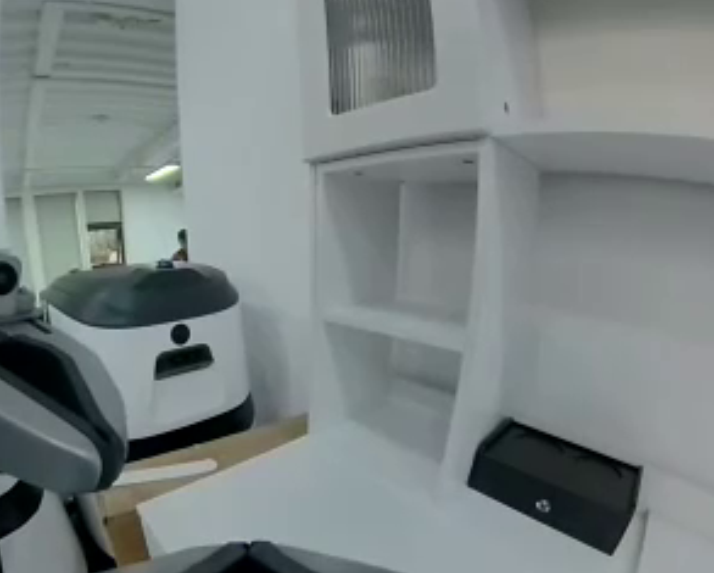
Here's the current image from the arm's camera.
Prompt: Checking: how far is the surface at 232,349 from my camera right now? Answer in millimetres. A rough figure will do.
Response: 959 mm

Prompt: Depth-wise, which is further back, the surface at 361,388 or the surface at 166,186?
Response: the surface at 166,186

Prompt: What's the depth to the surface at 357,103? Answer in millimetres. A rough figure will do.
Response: 574 mm

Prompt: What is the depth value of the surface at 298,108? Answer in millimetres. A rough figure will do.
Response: 1027 mm

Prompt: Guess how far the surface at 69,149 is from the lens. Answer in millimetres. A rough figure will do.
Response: 3455 mm

